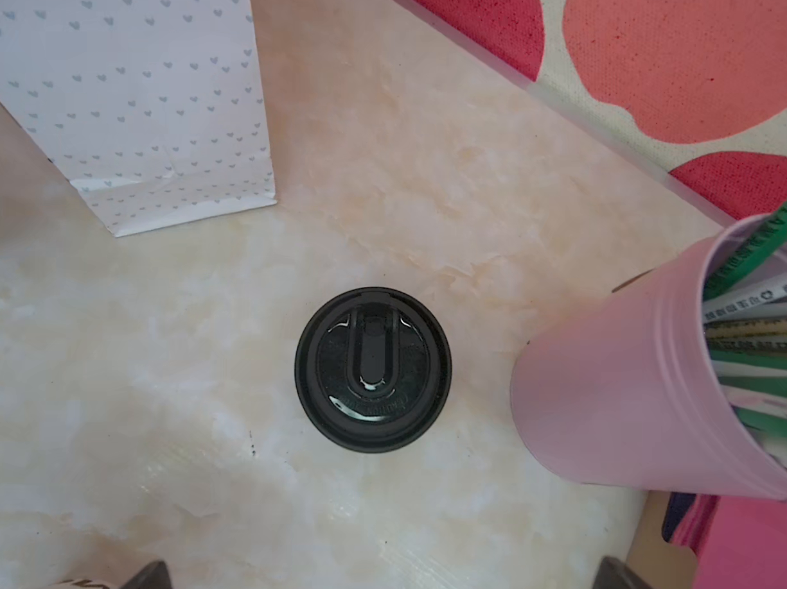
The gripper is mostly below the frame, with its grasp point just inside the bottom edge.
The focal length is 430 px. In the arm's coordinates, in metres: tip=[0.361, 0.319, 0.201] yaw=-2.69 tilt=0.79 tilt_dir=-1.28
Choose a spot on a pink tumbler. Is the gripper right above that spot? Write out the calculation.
Pink tumbler: at (619, 397)
Spot straight below the gripper: (329, 524)
Offset right in the image ≈ 0.133 m
Offset up in the image ≈ 0.061 m
Image right, in the arm's axes = (cos(yaw), sin(yaw)) = (cos(-2.69), sin(-2.69)) = (-0.900, -0.436)
Image up, in the arm's axes = (-sin(yaw), cos(yaw)) = (0.436, -0.900)
Move = offset right × image right + offset up × image up = 0.133 × (-0.900, -0.436) + 0.061 × (0.436, -0.900) = (-0.093, -0.113) m
New position = tip + move = (0.361, 0.319) + (-0.093, -0.113) = (0.268, 0.206) m
Distance to move = √((-0.093)² + (-0.113)²) = 0.146 m
Lined up (within 0.02 m)? 0.146 ≥ 0.02, so no
